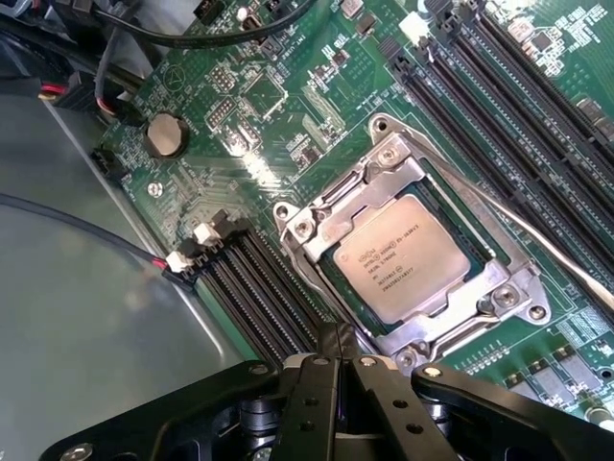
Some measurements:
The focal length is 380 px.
Of pixel column 469, row 342 and the thin lever at column 536, row 235, which has the smaller depth?
the thin lever at column 536, row 235

How far away does the coin battery at column 165, row 134 sit from the point where this was shot?
18.1 cm

What distance is there between the coin battery at column 165, row 134 and pixel column 122, row 37?
7.6 cm

Find the distance between pixel column 469, row 342 and the thin lever at column 536, row 235.
5.0 cm

Going by depth from the camera, is the cpu at column 412, row 257 the nearer one relative to pixel column 248, row 336?
yes

i need the depth for pixel column 430, row 390
9.6 cm

